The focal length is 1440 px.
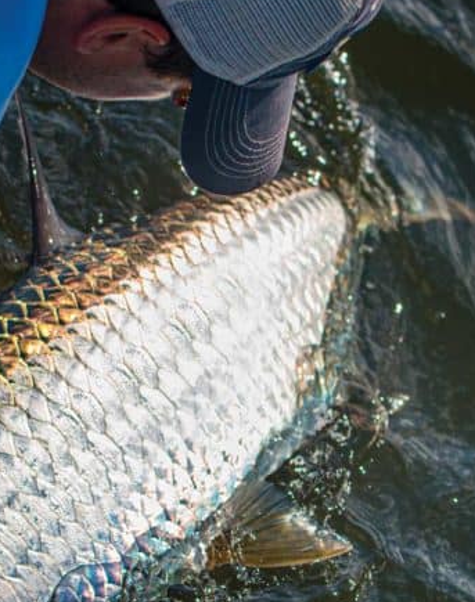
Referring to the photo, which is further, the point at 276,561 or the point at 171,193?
the point at 171,193

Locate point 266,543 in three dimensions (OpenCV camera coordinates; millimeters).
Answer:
(82, 688, 4077)

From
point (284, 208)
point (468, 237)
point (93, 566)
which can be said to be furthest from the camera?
point (468, 237)

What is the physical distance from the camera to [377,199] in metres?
5.17

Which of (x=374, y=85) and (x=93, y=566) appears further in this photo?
(x=374, y=85)

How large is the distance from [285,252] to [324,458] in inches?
26.1

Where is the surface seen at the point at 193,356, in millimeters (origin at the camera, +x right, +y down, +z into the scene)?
(-122, 153, 3959)

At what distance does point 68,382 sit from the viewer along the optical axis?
3.70m

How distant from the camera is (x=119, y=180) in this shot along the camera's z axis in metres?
5.00

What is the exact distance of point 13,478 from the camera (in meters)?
3.51

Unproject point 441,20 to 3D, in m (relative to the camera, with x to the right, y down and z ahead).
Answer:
(0.83, -1.14, 5.90)

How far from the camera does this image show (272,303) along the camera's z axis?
4263 millimetres

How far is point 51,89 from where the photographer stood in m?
5.12

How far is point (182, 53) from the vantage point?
9.48ft

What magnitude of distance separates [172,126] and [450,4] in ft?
4.89

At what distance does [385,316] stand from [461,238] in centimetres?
51

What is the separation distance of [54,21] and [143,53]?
8.3 inches

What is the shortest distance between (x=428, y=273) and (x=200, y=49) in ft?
8.15

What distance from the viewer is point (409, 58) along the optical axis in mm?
5745

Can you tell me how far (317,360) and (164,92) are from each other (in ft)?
4.94

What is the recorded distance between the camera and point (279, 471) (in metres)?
4.39

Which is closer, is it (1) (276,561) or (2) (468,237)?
(1) (276,561)

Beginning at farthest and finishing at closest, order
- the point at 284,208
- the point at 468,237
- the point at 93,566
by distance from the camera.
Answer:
the point at 468,237 → the point at 284,208 → the point at 93,566
